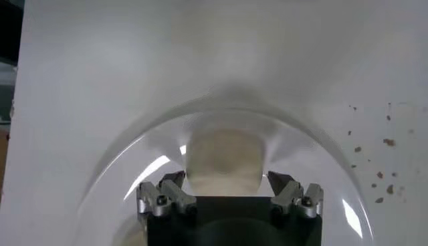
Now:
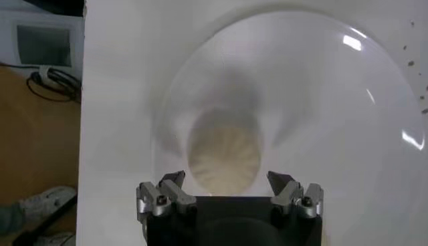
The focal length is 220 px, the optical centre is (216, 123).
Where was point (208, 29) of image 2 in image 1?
[138, 123]
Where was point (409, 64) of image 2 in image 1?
[354, 149]
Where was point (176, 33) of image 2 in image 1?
[105, 127]
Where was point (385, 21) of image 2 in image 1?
[324, 106]
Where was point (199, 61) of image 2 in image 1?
[123, 161]
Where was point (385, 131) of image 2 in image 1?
[335, 223]
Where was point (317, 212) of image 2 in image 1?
on the gripper
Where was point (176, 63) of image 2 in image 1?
[104, 159]
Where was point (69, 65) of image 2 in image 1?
hidden
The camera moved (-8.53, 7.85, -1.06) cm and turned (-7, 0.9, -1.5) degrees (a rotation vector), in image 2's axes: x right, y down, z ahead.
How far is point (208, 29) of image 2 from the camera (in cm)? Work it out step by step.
Match in image 1: (138, 123)
Lens distortion: small
Corrected for the turn = (138, 123) rotated by (7, -0.9, 1.5) degrees = (134, 94)
Shift in x = 134 - 208 = -74 px
Pixels from centre = 134 - 216 = -82 px
Depth = (focal length * move right - pixels from centre * move ahead) / shift = (220 * (-8.53) - (-82) * (-1.06)) / (-74) = (-1876.6 - 86.92) / (-74) = -1963.52 / (-74) = 26.5 cm
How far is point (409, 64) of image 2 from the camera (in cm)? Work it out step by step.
Match in image 1: (354, 149)
Lens distortion: small
Corrected for the turn = (354, 149) rotated by (7, -0.9, 1.5) degrees = (348, 125)
Shift in x = 348 - 409 = -61 px
Pixels from centre = 348 - 216 = 132 px
Depth = (focal length * move right - pixels from centre * move ahead) / shift = (220 * (-8.53) - 132 * (-1.06)) / (-61) = (-1876.6 - (-139.92)) / (-61) = -1736.68 / (-61) = 28.5 cm
